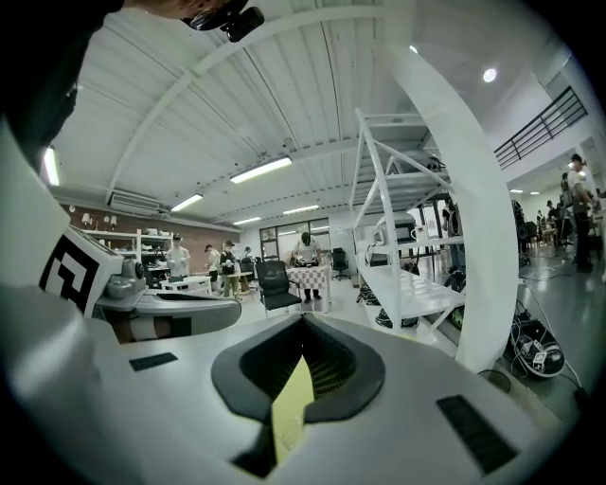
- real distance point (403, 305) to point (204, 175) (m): 3.70
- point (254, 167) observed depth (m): 2.12
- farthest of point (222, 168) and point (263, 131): point (222, 168)
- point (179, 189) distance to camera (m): 2.70
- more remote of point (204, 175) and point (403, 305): point (204, 175)
